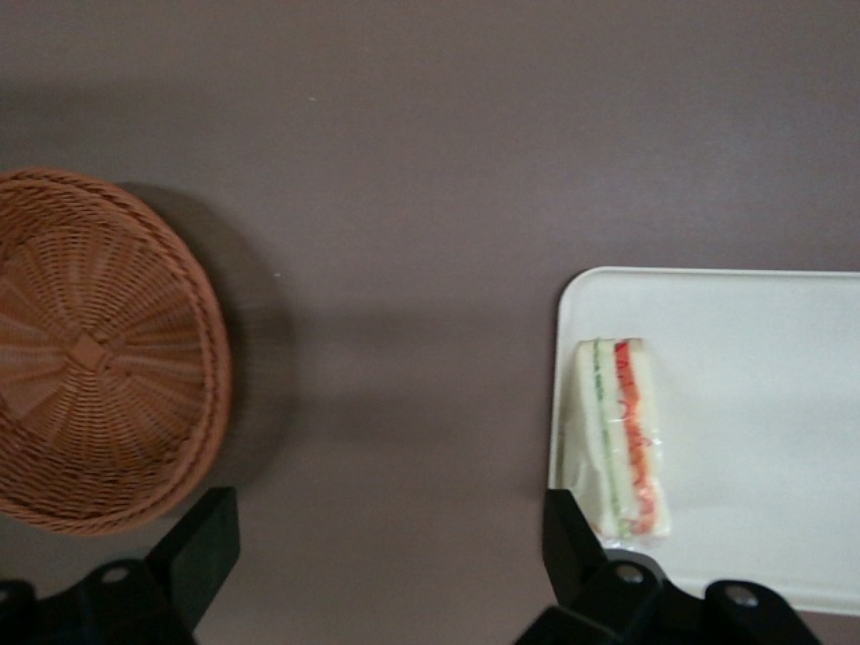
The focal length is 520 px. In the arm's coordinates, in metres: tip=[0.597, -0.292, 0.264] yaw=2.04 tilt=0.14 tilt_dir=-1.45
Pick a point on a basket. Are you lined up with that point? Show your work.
Basket: at (114, 350)
Going straight down, the gripper lands at: (459, 356)
Gap right in the image ≈ -0.288 m
Gap up in the image ≈ 0.006 m
Image right, in the arm's axes = (cos(yaw), sin(yaw)) = (cos(2.04), sin(2.04)) = (-0.452, 0.892)
Image up, in the arm's axes = (-sin(yaw), cos(yaw)) = (-0.892, -0.452)
Move = gap right × image right + gap up × image up = -0.288 × (-0.452, 0.892) + 0.006 × (-0.892, -0.452) = (0.125, -0.260) m
Target = tip + move = (0.597, -0.292) + (0.125, -0.260) = (0.722, -0.552) m
Distance to move = √(0.125² + (-0.260)²) = 0.288 m
Lined up (within 0.02 m)? 0.288 ≥ 0.02, so no
